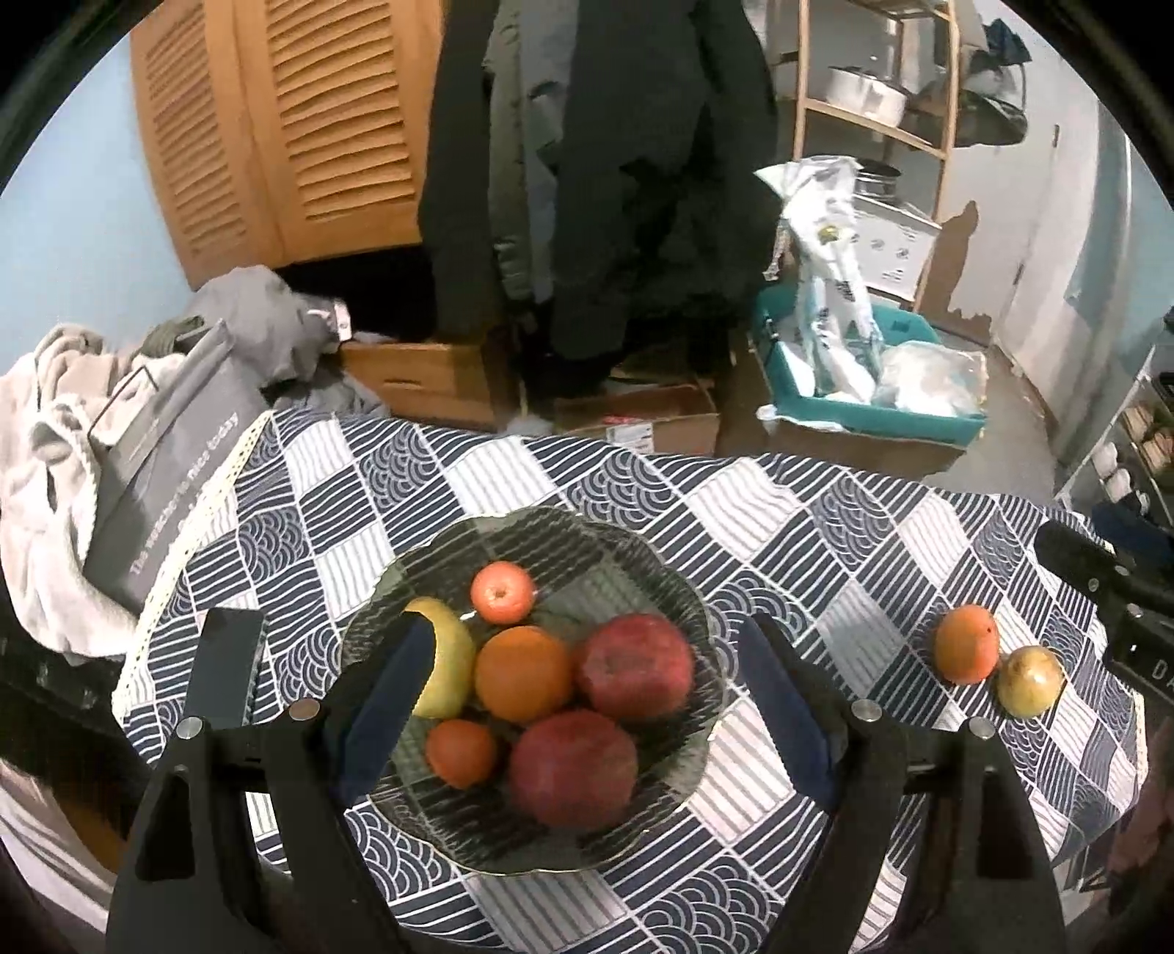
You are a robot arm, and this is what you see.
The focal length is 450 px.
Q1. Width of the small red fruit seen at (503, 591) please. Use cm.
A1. 4.5 cm.

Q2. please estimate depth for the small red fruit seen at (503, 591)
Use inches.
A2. 11.6 in.

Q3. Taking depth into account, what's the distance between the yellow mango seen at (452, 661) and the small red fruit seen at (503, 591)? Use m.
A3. 0.061 m.

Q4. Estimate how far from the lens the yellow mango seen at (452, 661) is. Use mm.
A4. 255 mm.

